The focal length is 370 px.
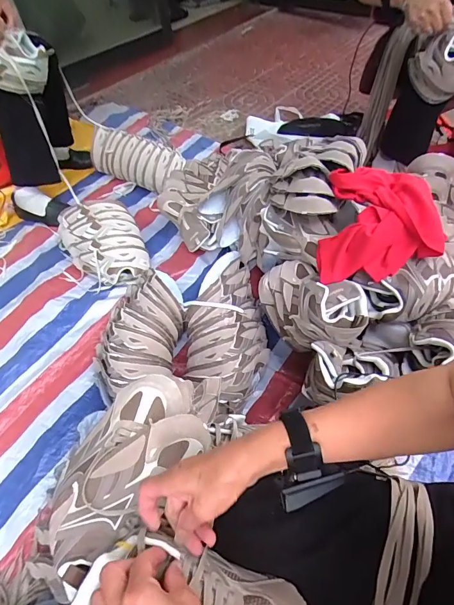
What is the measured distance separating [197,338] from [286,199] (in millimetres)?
349

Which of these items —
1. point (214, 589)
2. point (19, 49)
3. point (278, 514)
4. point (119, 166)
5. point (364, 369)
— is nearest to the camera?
point (214, 589)

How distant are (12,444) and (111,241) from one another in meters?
0.528

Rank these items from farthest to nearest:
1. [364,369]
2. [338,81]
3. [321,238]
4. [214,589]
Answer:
[338,81] → [321,238] → [364,369] → [214,589]

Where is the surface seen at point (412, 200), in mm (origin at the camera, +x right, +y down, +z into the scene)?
(339, -187, 670)

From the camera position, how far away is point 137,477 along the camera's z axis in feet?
1.524

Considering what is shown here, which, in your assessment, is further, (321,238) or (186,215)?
(186,215)

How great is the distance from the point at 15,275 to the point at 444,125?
1509 millimetres

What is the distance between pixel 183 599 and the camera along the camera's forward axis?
31.3cm

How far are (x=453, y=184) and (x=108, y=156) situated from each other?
3.312 feet

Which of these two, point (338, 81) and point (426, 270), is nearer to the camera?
point (426, 270)

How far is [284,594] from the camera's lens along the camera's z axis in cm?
37.9

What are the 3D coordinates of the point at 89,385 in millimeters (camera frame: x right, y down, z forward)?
(-330, 199, 879)

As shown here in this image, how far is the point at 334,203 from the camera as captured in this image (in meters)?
0.747

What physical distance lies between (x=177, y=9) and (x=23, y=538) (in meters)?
2.278

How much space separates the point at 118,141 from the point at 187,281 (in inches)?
20.97

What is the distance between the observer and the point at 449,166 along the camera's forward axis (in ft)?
2.606

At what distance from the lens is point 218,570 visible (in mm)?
388

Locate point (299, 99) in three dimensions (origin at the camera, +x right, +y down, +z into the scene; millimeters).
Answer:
(305, -861, 1550)

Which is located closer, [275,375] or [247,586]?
[247,586]

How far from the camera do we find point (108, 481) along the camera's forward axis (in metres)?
0.455

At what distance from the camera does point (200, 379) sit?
2.447 ft

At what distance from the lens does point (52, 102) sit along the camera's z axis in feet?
3.478
